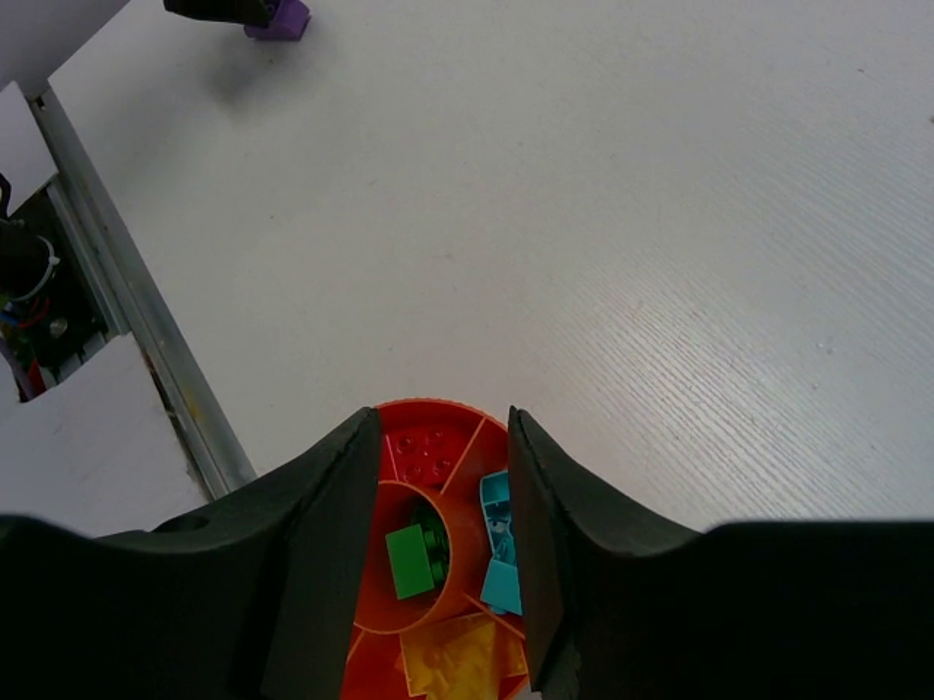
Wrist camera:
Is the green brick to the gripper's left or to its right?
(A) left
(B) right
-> A
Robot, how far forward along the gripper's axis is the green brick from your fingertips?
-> 0.7 cm
